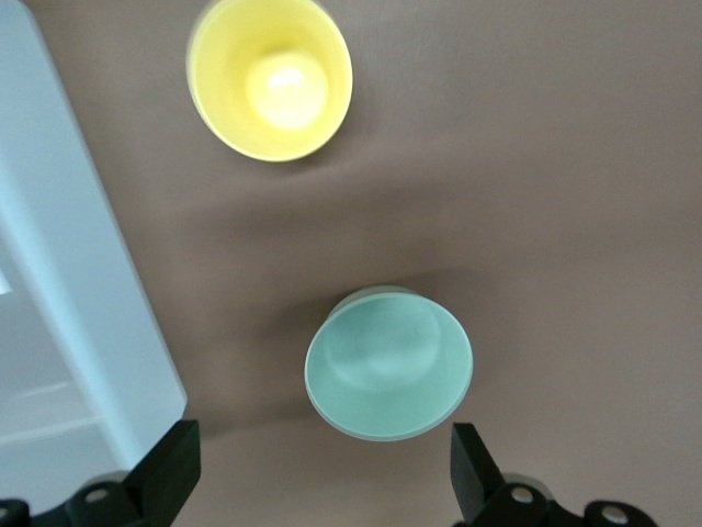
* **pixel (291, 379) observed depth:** 35.6 cm
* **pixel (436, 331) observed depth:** 34.2 cm
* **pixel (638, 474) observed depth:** 41.2 cm
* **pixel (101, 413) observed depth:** 23.4 cm
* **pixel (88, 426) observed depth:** 35.5 cm
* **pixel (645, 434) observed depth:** 39.5 cm
